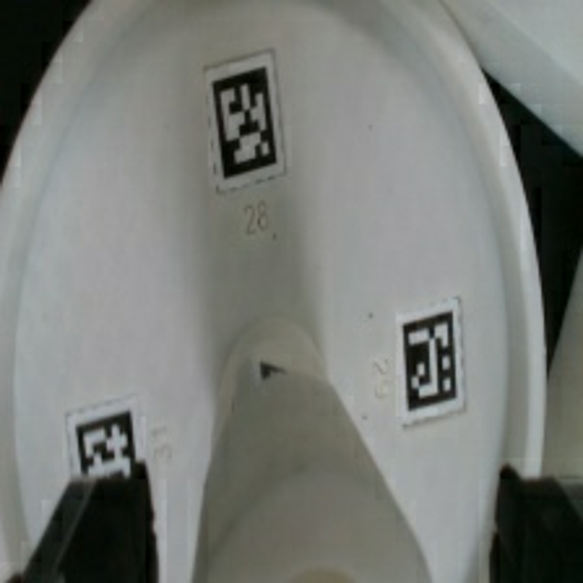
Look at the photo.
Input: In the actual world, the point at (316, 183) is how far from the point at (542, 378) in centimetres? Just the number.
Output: 9.6
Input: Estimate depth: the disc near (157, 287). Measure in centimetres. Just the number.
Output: 15.3
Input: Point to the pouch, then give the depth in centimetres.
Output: Not in the image
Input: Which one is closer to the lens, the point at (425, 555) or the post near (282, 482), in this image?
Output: post near (282, 482)
